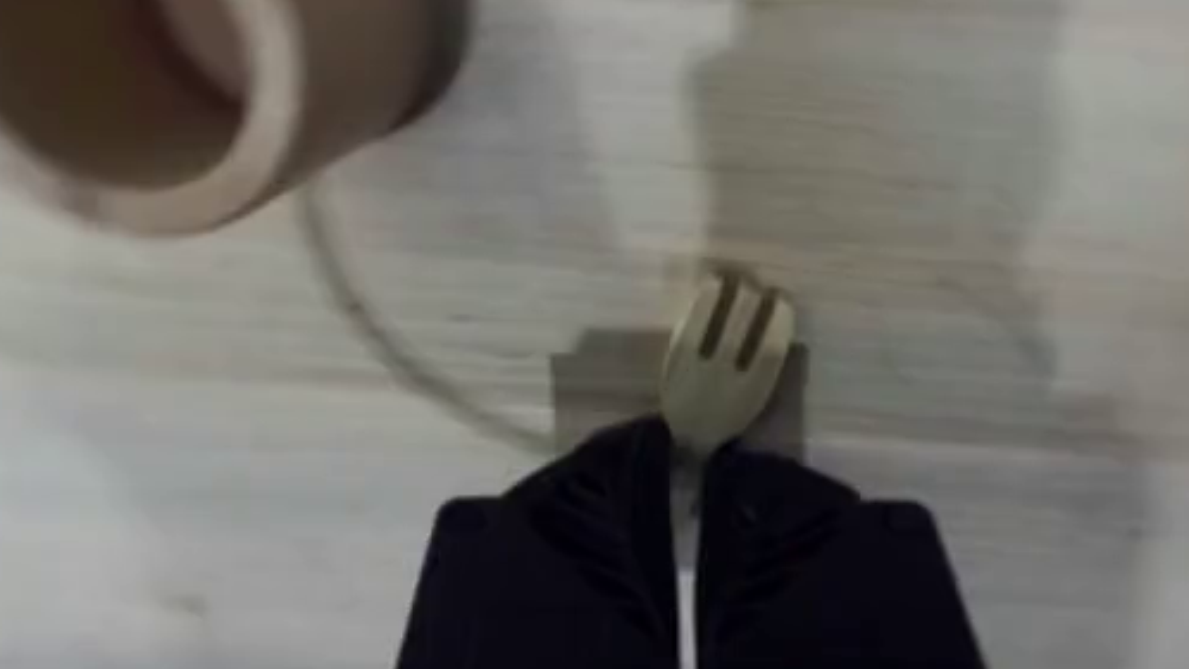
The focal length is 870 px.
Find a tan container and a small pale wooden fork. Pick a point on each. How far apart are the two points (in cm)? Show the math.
Tan container: pixel (175, 89), depth ~ 15.4 cm
Small pale wooden fork: pixel (730, 344), depth ~ 20.1 cm
Difference across the image ~ 11.0 cm
Depth difference = 20.1 - 15.4 = 4.7 cm
Total distance = sqrt(difference across the image**2 + depth difference**2) = sqrt(11.0**2 + 4.7**2) = 12.0 cm
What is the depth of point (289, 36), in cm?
11.4
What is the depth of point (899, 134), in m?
0.171
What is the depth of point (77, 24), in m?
0.137
